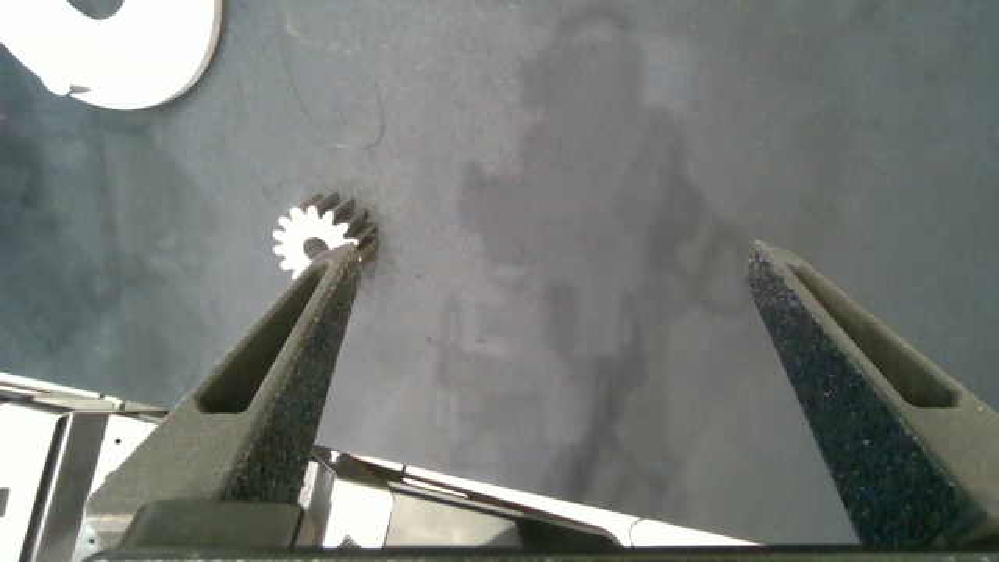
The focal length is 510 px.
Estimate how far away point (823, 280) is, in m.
0.105
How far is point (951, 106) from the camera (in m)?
0.240
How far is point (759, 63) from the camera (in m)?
0.242
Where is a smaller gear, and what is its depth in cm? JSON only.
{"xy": [323, 225], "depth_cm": 27.3}
